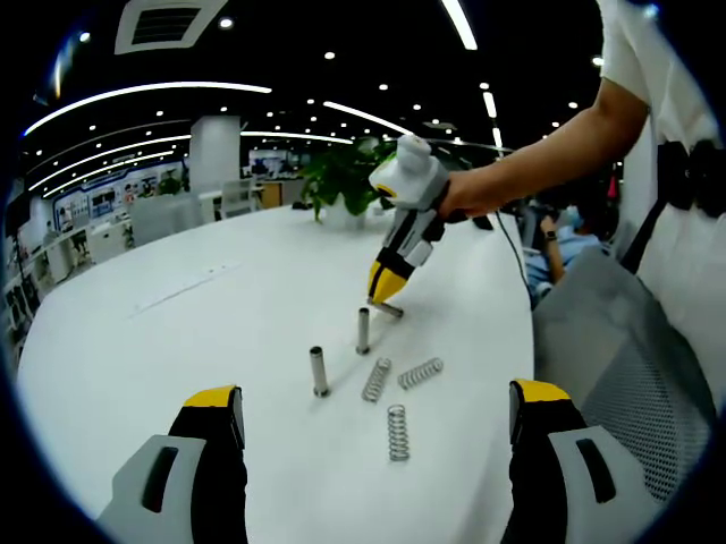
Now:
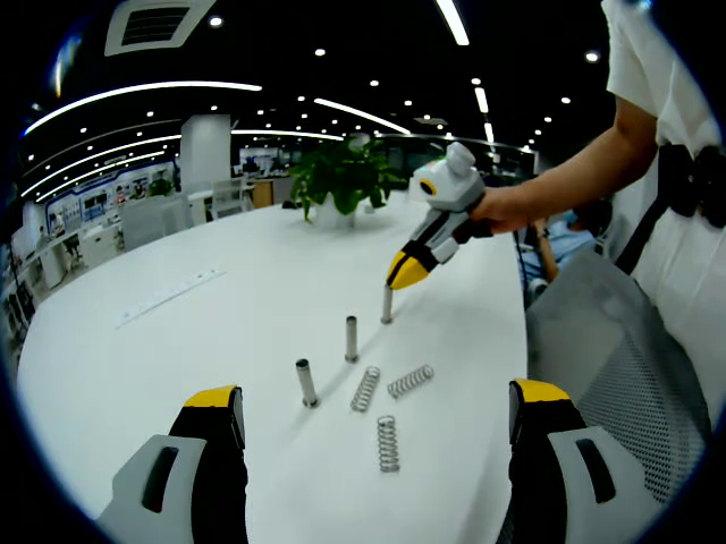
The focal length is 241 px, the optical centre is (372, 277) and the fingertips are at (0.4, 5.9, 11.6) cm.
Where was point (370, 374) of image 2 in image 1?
[381, 365]
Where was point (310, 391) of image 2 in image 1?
[321, 380]
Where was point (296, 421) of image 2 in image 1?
[307, 410]
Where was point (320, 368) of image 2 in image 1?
[331, 360]
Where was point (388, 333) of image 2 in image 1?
[398, 327]
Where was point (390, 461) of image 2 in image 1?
[400, 450]
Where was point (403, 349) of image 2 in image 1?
[412, 343]
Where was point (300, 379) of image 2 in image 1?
[312, 367]
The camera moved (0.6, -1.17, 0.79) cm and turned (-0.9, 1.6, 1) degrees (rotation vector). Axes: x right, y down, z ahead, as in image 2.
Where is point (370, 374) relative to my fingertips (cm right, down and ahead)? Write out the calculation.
In image 1: (381, 365)
Lens distortion: too large to triangulate
Depth ≈ 24.0 cm
Right of the camera ≈ -0.2 cm
Down from the camera ≈ 10.3 cm
Offset = (right, down, depth) − fingertips = (-0.2, 10.3, 24.0) − (0.4, 5.9, 11.6) = (-0.6, 4.4, 12.4) cm
If I closed now, would that point be between the fingertips? no
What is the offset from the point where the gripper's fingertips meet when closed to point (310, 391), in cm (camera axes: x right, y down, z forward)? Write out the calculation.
In image 1: (321, 380)
Lens distortion: too large to triangulate
Depth ≈ 19.3 cm
Right of the camera ≈ -5.5 cm
Down from the camera ≈ 10.2 cm
Offset = (right, down, depth) − fingertips = (-5.5, 10.2, 19.3) − (0.4, 5.9, 11.6) = (-5.9, 4.3, 7.7) cm
If I closed now, would that point be between the fingertips? no
